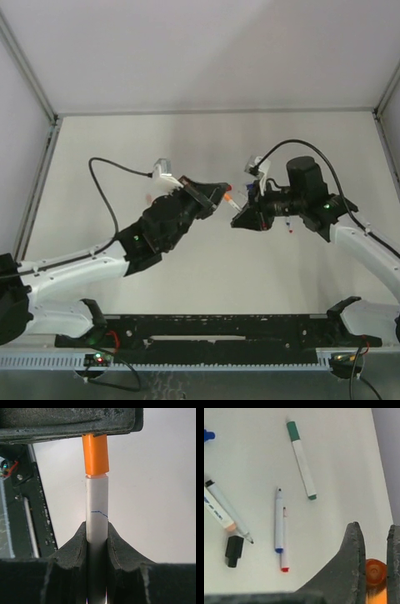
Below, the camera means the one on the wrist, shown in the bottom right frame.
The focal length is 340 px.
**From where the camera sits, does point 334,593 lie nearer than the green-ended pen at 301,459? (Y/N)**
Y.

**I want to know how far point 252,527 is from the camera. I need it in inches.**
16.8 in.

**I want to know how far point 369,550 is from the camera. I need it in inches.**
4.4 in.

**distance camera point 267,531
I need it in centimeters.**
44.6 cm.

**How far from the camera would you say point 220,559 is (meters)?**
0.388 m.

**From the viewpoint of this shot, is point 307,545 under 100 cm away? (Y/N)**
Y.

